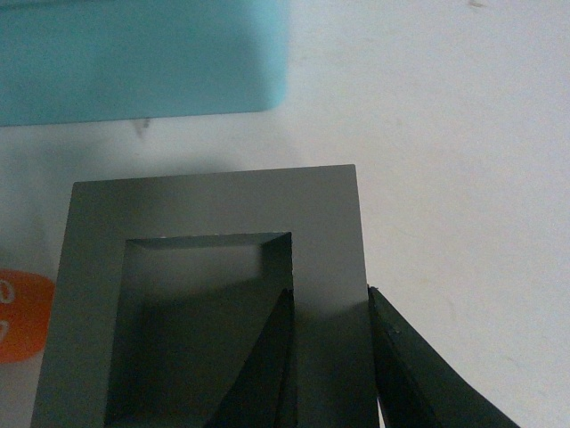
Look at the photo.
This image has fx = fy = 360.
Q1. How far away from the viewer does the spot at (306, 246) sit? Tell me briefly.
A1. Around 96 mm.

Q2. Is the spot at (228, 353) further away from the camera than the spot at (484, 404)? (Y/N)
A2. Y

Q3. Measure the straight-line distance from the spot at (354, 313) to the spot at (550, 102). Tell me briefly.
A3. Around 186 mm, point to point.

Q4. So how far is the spot at (180, 218) from the spot at (306, 246)? Tell me briefly.
A4. roughly 37 mm

Q5. does the spot at (181, 283) exceed 180 mm in distance from the camera
(Y/N)
A5. N

Q6. I need the depth offset of the spot at (550, 102) relative to the spot at (180, 218), please. Tell me briefly.
A6. That's about 92 mm.

Q7. Give me the depth of the spot at (354, 313). Tell me briefly.
A7. Its depth is about 89 mm.

